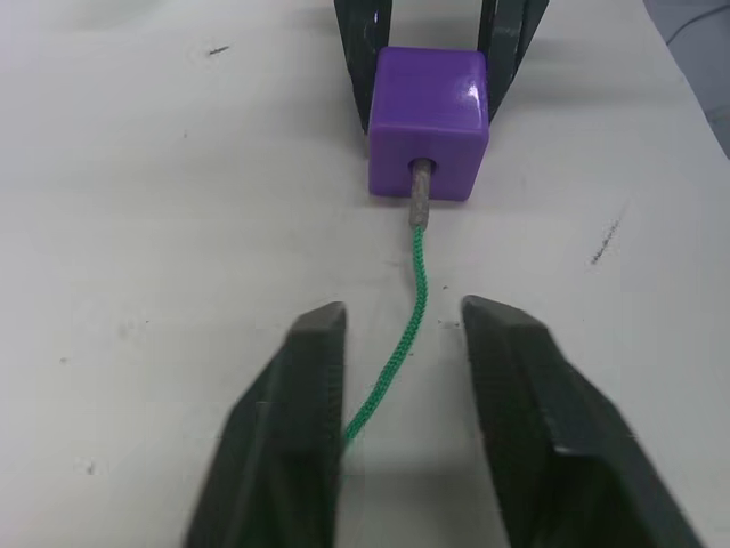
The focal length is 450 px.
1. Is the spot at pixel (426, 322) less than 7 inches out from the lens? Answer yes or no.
Yes.
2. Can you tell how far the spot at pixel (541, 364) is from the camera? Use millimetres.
68 millimetres.
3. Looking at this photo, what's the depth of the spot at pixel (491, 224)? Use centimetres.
12.2 centimetres.
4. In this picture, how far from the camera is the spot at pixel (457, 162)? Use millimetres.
115 millimetres.
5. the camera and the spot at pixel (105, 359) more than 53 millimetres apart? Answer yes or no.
Yes.
